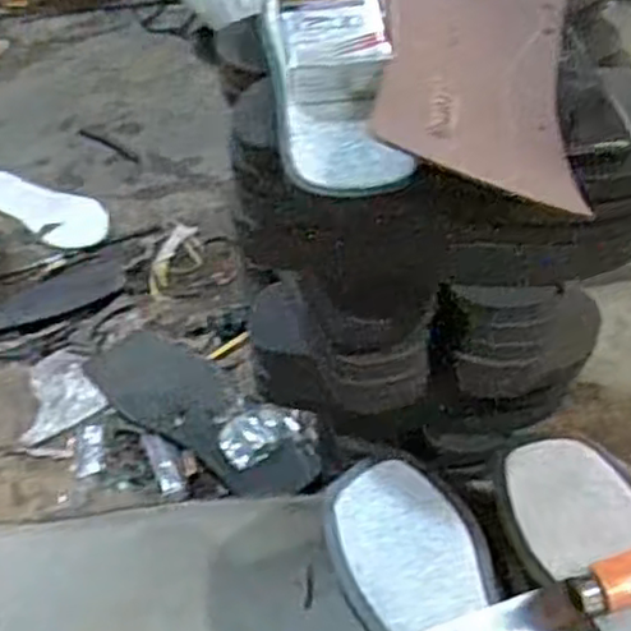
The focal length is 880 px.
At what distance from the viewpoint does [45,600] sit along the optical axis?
2.320 ft

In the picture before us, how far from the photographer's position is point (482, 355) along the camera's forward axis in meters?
0.56

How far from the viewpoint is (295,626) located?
67.6 centimetres

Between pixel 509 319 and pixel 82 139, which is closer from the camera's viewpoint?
pixel 509 319

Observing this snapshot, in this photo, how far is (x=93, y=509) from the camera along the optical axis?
788 millimetres

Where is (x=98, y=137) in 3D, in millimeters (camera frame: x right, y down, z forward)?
(-295, -243, 1216)

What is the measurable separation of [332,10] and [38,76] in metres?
0.96

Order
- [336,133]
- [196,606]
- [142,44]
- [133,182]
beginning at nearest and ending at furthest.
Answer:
[336,133], [196,606], [133,182], [142,44]

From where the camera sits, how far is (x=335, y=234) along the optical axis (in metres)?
0.56

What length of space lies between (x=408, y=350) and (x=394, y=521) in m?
0.11

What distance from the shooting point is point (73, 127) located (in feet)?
4.07

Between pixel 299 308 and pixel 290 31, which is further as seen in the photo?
pixel 299 308

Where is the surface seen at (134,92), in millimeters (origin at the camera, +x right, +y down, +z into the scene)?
(-259, -320, 1274)

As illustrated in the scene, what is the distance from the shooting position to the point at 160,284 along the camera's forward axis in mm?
998

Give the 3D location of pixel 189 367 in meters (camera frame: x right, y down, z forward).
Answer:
(-0.123, 0.051, 0.879)

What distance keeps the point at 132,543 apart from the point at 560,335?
0.39 m

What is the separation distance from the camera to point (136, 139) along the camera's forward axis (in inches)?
47.06

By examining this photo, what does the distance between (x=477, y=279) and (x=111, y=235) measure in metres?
0.64

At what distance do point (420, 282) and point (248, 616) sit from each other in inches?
12.13

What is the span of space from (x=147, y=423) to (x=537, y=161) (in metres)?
0.51

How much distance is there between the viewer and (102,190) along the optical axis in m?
1.13

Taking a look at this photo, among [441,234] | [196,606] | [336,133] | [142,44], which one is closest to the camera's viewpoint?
[336,133]

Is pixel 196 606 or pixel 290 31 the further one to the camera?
pixel 196 606
